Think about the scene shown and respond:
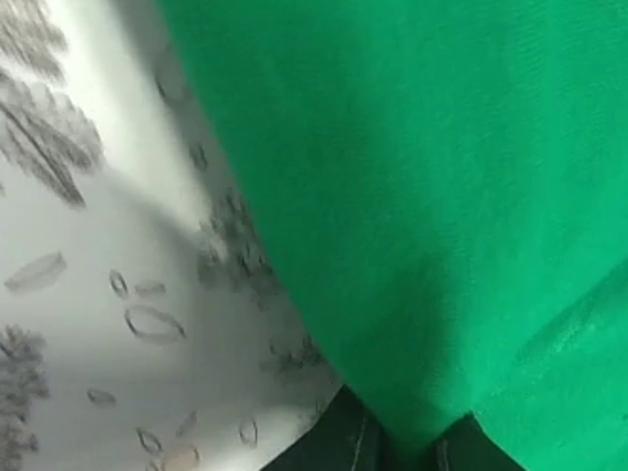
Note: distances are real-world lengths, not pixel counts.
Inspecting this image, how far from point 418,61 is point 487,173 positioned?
23mm

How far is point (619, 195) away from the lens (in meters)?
0.158

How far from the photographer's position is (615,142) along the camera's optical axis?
0.146 meters

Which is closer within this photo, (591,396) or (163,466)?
(163,466)

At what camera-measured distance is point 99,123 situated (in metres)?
0.098

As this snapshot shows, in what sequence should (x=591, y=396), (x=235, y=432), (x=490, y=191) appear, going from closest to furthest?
1. (x=490, y=191)
2. (x=235, y=432)
3. (x=591, y=396)

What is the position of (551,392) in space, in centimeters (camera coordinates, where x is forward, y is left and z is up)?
(18.8, -6.3, -4.1)

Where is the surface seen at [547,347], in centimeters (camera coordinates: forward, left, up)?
(17.1, -5.6, -2.7)

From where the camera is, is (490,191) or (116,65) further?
(490,191)

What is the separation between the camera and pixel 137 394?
0.121m

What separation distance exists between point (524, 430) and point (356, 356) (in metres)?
0.091

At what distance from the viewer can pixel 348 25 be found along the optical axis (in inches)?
3.76

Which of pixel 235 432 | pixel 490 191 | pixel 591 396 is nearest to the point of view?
pixel 490 191

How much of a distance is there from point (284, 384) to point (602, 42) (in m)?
0.085

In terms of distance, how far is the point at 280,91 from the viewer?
0.098 meters

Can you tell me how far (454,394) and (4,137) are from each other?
76mm

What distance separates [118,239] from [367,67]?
0.041 metres

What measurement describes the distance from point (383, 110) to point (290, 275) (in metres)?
0.030

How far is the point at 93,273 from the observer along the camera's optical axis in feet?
0.349

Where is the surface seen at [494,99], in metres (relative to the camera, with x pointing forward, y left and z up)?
(0.113, -0.028, 0.021)

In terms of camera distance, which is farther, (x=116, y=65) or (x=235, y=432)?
(x=235, y=432)

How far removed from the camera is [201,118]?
0.346ft

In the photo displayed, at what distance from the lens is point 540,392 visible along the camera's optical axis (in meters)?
0.185
